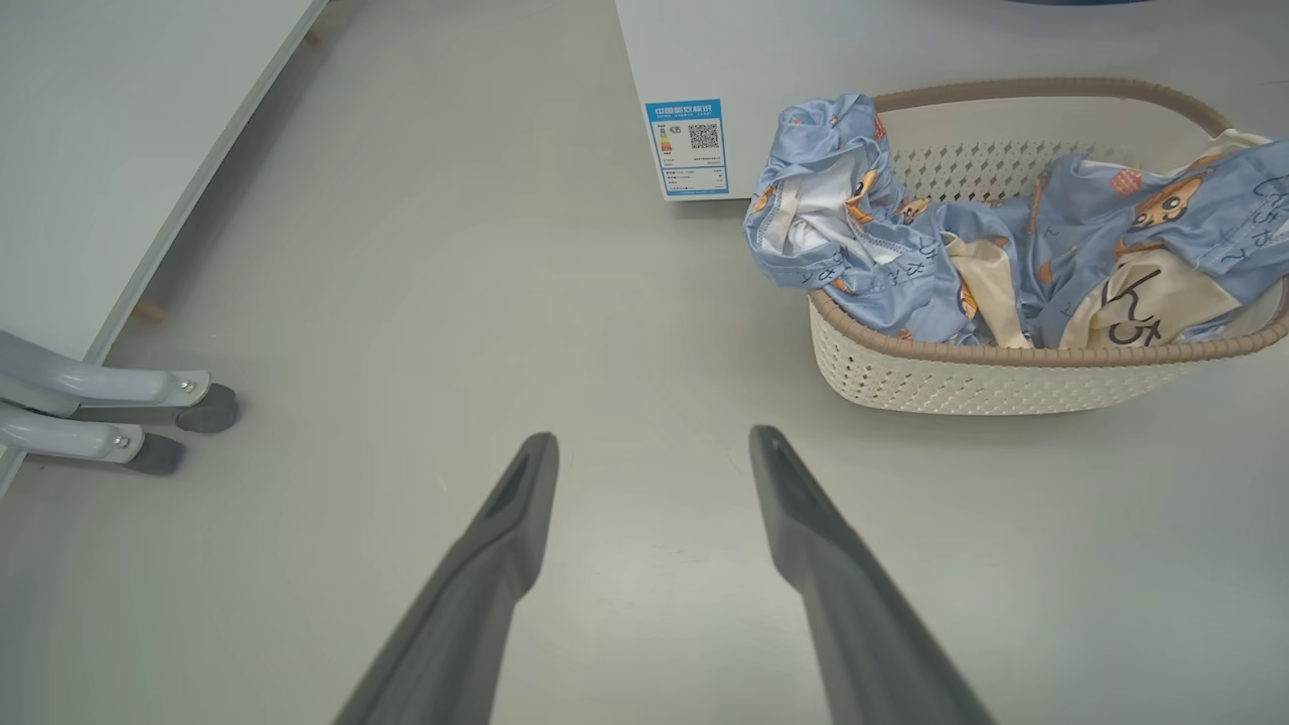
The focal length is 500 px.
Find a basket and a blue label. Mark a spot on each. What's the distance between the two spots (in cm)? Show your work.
Basket: at (1008, 354), depth ≈ 27.4 cm
Blue label: at (687, 145), depth ≈ 46.4 cm
Difference in the image plane ≈ 26.6 cm
Depth difference = 46.4 − 27.4 = 19.0 cm
Distance = √(difference in the image plane² + depth difference²) = √(26.6² + 19.0²) = 32.7 cm
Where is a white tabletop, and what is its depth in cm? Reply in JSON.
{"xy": [120, 130], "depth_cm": 57.6}
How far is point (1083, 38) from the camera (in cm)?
31.9
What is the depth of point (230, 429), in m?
0.565
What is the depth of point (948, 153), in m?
0.399
